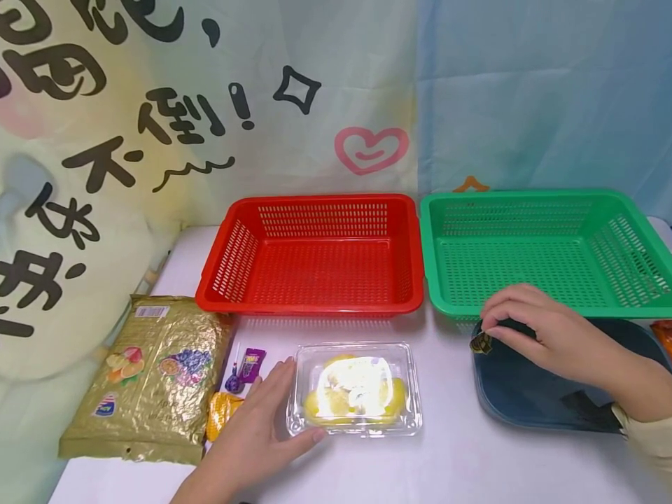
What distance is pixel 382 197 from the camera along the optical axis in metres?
0.631

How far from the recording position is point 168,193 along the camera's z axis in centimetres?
67.8

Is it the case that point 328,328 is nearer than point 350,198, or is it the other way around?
point 328,328

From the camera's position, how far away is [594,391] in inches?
14.65

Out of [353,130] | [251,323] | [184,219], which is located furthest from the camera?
[184,219]

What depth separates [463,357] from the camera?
20.63 inches

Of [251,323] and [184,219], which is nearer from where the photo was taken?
[251,323]

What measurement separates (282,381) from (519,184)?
0.540 metres

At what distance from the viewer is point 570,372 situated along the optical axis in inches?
13.47

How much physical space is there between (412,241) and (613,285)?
13.34 inches

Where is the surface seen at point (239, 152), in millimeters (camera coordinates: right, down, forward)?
(-163, -188, 591)

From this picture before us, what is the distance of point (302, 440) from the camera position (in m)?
0.410

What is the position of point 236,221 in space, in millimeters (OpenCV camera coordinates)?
(-184, -62, 645)

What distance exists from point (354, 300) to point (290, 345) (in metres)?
0.137

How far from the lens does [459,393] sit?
1.603 feet

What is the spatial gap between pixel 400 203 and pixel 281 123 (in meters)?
0.249

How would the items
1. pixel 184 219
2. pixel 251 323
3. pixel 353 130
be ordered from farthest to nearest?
pixel 184 219, pixel 251 323, pixel 353 130

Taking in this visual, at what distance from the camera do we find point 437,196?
2.023 ft

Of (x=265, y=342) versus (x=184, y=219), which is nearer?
(x=265, y=342)

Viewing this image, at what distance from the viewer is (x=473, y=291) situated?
0.594 metres

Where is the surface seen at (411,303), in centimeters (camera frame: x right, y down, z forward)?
(10.8, 8.2, 49.1)

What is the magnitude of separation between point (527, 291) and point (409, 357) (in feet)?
0.610

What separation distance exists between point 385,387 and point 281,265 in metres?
0.320
